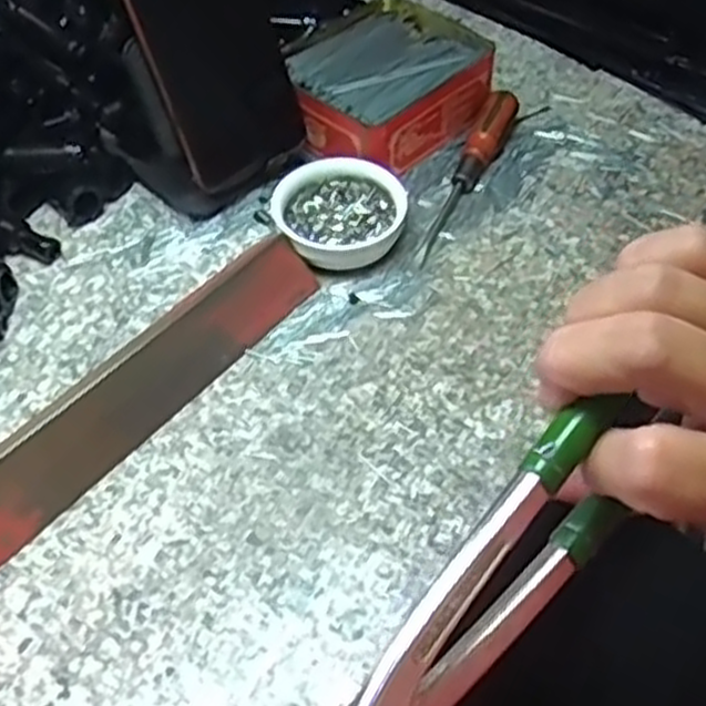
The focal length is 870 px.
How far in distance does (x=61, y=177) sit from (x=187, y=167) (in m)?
0.07

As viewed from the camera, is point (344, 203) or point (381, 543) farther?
point (344, 203)

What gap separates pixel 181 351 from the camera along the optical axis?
0.43 m

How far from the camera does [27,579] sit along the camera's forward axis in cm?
38.3

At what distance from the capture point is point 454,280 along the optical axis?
48.2 cm

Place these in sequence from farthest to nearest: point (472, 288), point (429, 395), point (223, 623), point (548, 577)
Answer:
point (472, 288), point (429, 395), point (223, 623), point (548, 577)

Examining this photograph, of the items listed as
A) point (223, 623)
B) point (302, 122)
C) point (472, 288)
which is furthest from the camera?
point (302, 122)

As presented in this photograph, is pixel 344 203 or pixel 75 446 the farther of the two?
pixel 344 203

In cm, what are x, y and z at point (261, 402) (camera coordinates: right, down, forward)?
(-4.4, 2.4, 43.4)

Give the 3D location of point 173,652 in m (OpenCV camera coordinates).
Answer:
(-0.069, 0.116, 0.362)

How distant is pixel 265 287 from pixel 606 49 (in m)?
0.33

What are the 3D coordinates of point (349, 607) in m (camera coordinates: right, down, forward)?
(-0.001, 0.103, 0.369)

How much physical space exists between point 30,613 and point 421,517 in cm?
16.3

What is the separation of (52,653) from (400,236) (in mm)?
273

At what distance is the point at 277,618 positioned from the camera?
0.37m

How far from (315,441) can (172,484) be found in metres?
0.07

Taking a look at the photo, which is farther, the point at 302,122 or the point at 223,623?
the point at 302,122

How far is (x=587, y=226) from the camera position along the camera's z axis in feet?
1.66

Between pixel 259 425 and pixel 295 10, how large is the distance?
0.998 ft

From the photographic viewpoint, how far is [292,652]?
36.0 centimetres

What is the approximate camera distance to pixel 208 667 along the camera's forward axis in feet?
1.17

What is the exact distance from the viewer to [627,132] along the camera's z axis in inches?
22.10

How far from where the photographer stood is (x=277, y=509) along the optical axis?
1.306ft
